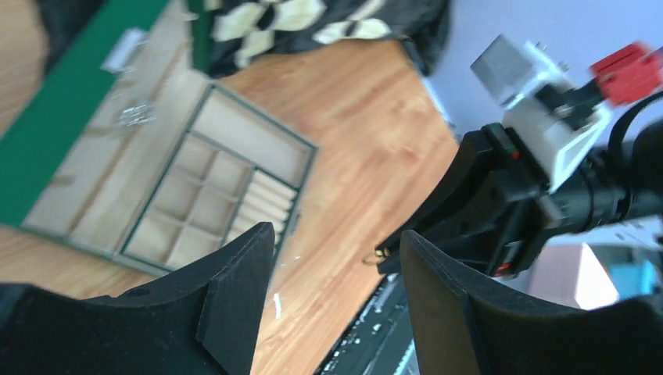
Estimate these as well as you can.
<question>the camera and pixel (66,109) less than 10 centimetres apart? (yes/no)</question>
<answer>No</answer>
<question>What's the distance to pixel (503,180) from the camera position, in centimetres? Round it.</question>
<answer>19</answer>
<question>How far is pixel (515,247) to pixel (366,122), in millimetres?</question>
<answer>441</answer>
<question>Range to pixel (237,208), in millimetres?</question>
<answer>396</answer>
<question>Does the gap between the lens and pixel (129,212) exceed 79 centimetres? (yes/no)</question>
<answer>No</answer>
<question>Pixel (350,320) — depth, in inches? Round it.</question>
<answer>21</answer>
